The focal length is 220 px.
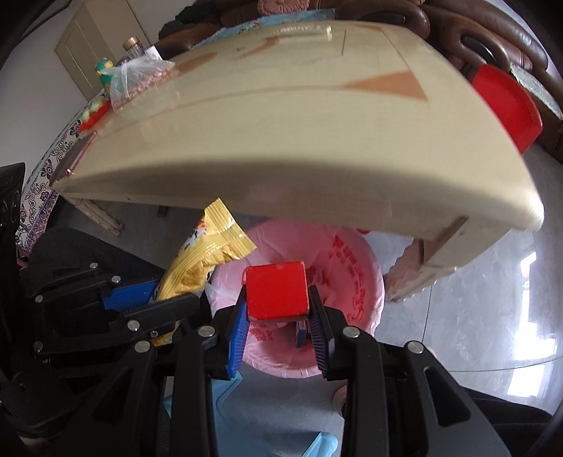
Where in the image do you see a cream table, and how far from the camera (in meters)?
[299,140], 0.155 meters

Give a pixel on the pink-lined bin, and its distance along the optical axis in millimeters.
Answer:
(352,281), 389 millimeters

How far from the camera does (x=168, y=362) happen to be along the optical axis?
63mm

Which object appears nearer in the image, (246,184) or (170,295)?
(170,295)

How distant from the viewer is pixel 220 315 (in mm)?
93

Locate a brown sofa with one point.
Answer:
(474,27)

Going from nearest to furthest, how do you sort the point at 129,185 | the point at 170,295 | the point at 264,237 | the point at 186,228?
the point at 170,295 → the point at 129,185 → the point at 264,237 → the point at 186,228

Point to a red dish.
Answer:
(507, 105)

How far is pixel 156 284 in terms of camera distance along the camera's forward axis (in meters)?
0.126

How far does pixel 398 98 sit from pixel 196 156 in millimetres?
208

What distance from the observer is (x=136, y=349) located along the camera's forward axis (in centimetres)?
6.1

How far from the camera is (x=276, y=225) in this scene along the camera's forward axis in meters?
0.369

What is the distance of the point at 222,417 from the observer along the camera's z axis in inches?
11.65

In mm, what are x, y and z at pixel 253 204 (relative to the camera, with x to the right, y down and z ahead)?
(-27, -35, 228)

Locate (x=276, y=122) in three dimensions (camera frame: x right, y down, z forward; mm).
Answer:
(-3, -102, 173)

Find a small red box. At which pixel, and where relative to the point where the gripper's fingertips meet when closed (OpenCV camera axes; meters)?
[276,291], offset (-0.002, -0.010, -0.025)

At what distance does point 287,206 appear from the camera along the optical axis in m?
0.216

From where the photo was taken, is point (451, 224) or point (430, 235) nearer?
point (451, 224)

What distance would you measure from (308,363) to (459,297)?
50.6 centimetres

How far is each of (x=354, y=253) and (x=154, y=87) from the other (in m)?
0.634

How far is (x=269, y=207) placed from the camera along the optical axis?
0.226 m

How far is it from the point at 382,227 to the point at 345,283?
0.747 ft
